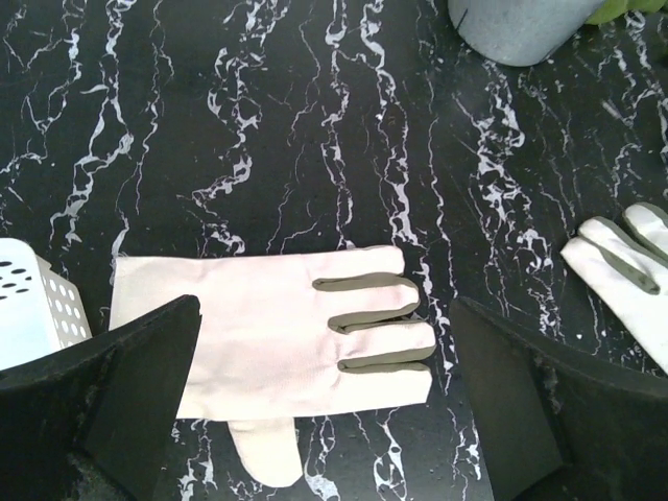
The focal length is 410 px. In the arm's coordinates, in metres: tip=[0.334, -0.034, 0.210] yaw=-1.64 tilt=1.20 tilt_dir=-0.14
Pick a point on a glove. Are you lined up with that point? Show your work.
Glove: pixel (297, 341)
Going straight down, the gripper lands at: (284, 351)
Offset right in the image ≈ 0.010 m
Offset up in the image ≈ 0.008 m
Image right, in the arm's axes = (cos(yaw), sin(yaw)) = (cos(-1.64), sin(-1.64)) = (-0.069, -0.998)
Image up, in the arm's axes = (-sin(yaw), cos(yaw)) = (0.998, -0.069)
Move = offset right × image right + offset up × image up = 0.010 × (-0.069, -0.998) + 0.008 × (0.998, -0.069) = (0.007, -0.011) m
Target = tip + move = (0.334, -0.034) + (0.007, -0.011) = (0.341, -0.045) m
Distance to move = √(0.007² + (-0.011)²) = 0.013 m
Lined up (within 0.02 m)? 0.013 < 0.02, so yes
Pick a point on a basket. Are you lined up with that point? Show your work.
Basket: pixel (26, 334)
Going straight down, the gripper lands at: (284, 351)
Offset right in the image ≈ -0.193 m
Offset up in the image ≈ 0.009 m
Image right, in the arm's axes = (cos(yaw), sin(yaw)) = (cos(-1.64), sin(-1.64)) = (-0.069, -0.998)
Image up, in the arm's axes = (-sin(yaw), cos(yaw)) = (0.998, -0.069)
Move = offset right × image right + offset up × image up = -0.193 × (-0.069, -0.998) + 0.009 × (0.998, -0.069) = (0.022, 0.192) m
Target = tip + move = (0.334, -0.034) + (0.022, 0.192) = (0.356, 0.158) m
Distance to move = √(0.022² + 0.192²) = 0.193 m
Lined up (within 0.02 m)? 0.193 ≥ 0.02, so no
